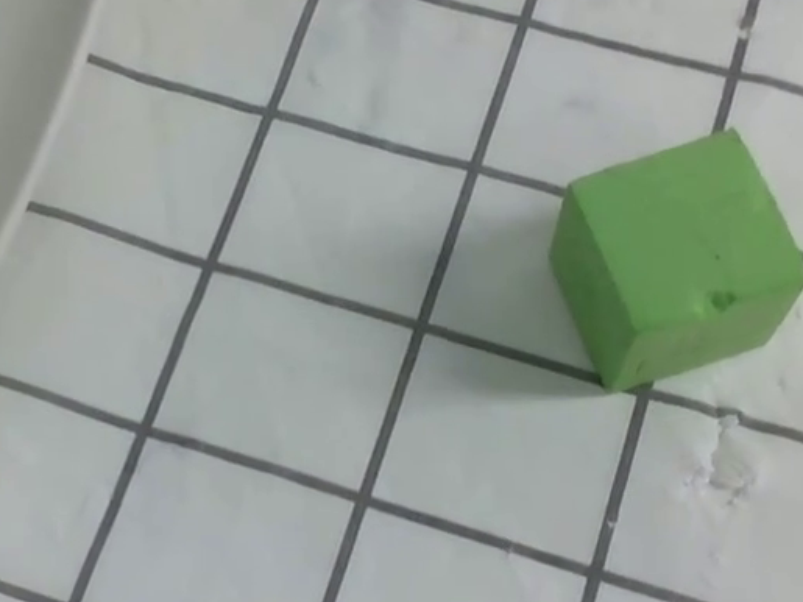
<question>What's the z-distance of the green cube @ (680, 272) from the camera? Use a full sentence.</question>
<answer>The camera sees the green cube @ (680, 272) at a depth of 26.3 cm.</answer>
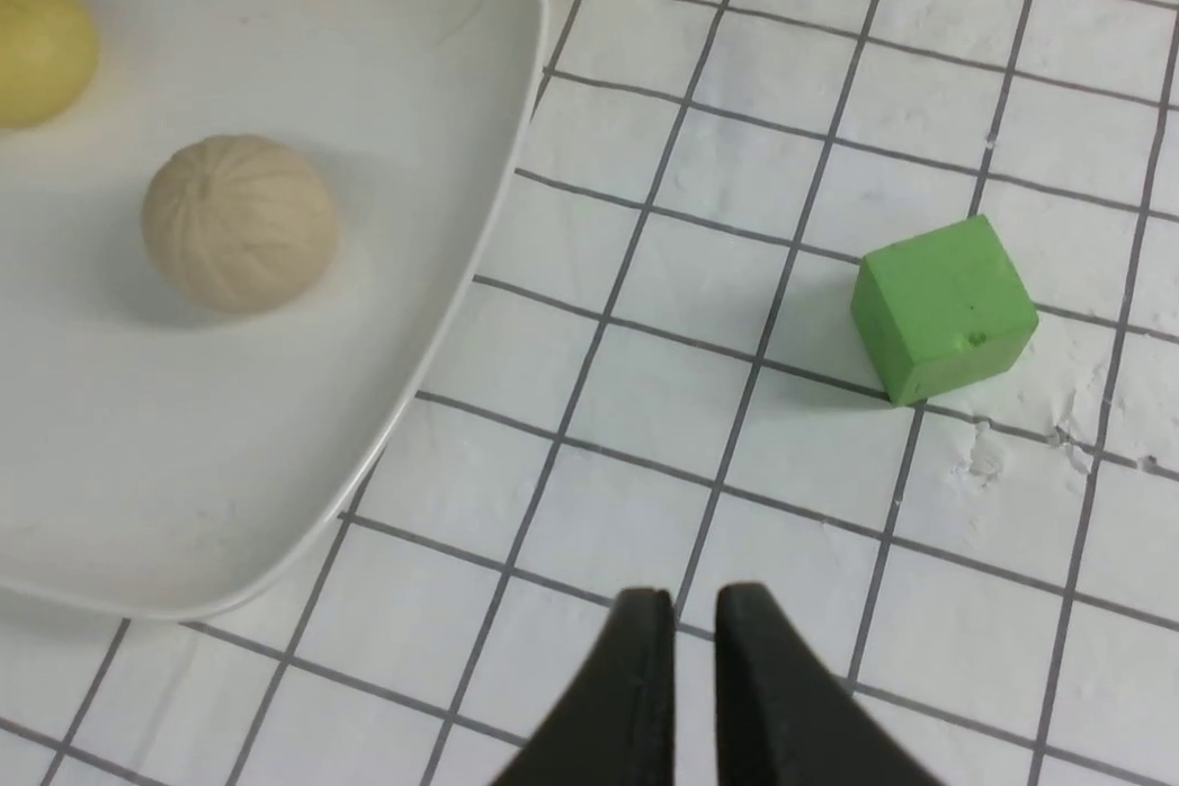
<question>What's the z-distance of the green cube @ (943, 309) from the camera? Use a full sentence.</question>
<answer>The camera sees the green cube @ (943, 309) at a depth of 26.3 cm.</answer>
